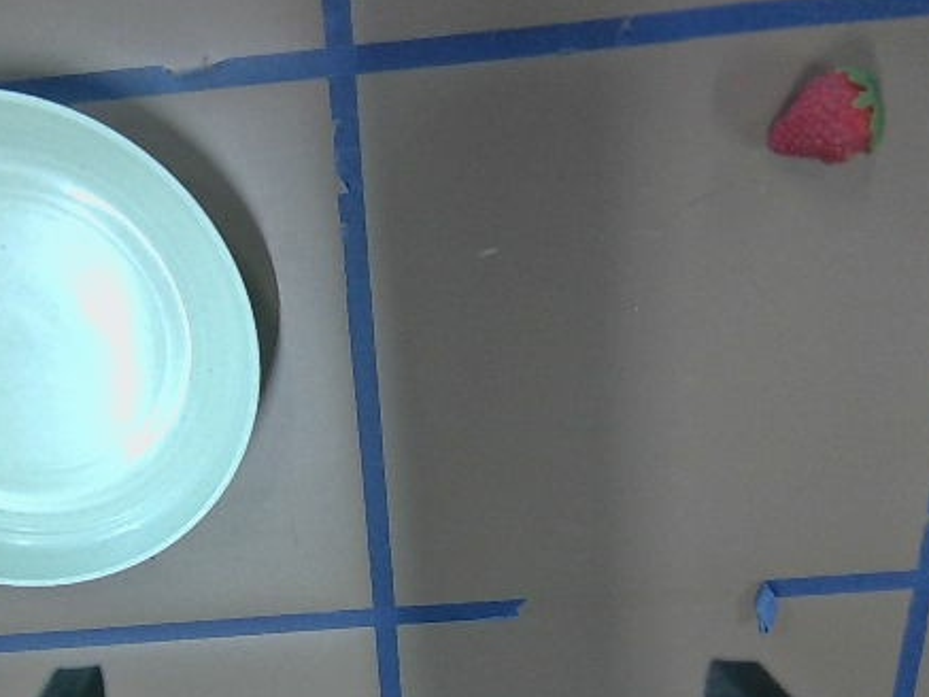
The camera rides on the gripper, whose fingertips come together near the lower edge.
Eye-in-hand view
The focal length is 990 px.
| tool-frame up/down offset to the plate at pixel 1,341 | 1.2in up. |
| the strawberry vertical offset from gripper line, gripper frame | 4.3in up. |
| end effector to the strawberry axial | 7.9in. |
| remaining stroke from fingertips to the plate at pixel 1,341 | 9.4in. |
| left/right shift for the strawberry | 5.9in to the right. |
